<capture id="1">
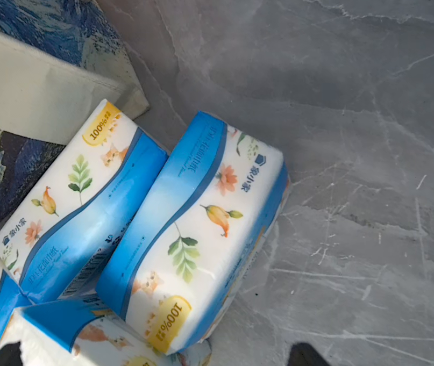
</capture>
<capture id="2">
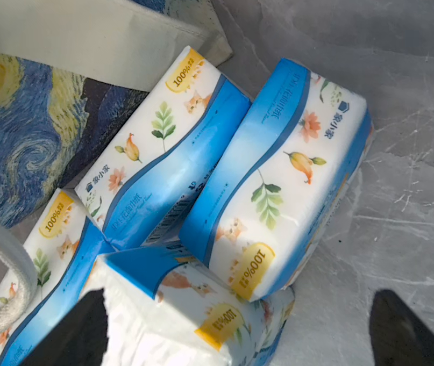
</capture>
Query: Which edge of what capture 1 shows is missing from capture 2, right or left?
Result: right
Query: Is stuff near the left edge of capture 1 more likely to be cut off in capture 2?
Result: no
